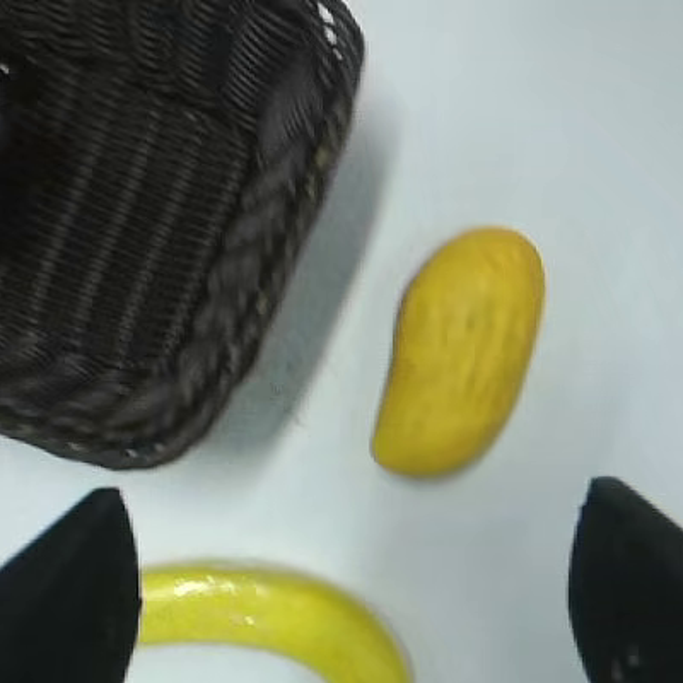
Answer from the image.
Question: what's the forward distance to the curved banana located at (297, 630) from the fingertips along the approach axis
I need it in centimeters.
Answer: Along the gripper's pointing direction, the curved banana located at (297, 630) lies ahead of the fingertips by 16.8 centimeters.

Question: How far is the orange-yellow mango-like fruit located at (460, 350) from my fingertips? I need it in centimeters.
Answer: From the end effector fingertips to the orange-yellow mango-like fruit located at (460, 350) it is 21.3 centimeters.

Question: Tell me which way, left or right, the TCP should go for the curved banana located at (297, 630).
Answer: With respect to the fingers, the curved banana located at (297, 630) is located on the left.

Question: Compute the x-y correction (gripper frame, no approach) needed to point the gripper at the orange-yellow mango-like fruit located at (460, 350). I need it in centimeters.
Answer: The in-plane displacement from the gripper axis to the orange-yellow mango-like fruit located at (460, 350) amounts to 4.3 centimeters right and 5.2 centimeters down.

